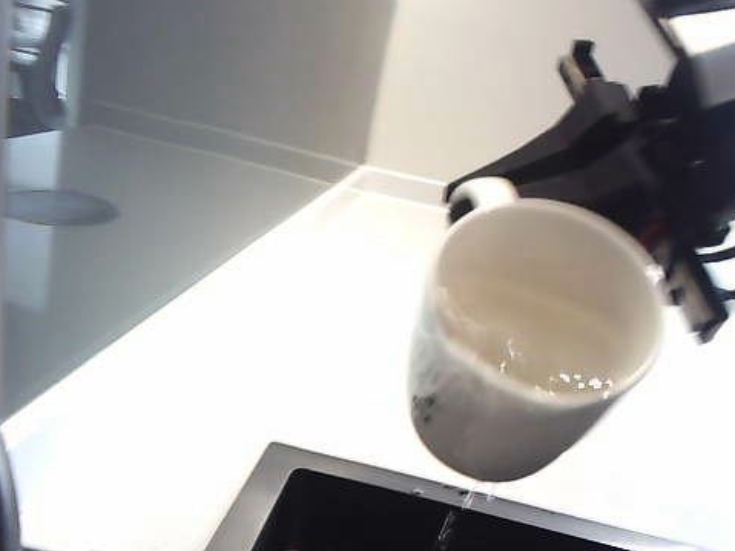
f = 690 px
The true width of the mug is 0.083 m.
In real life, the mug is about 0.117 m long.
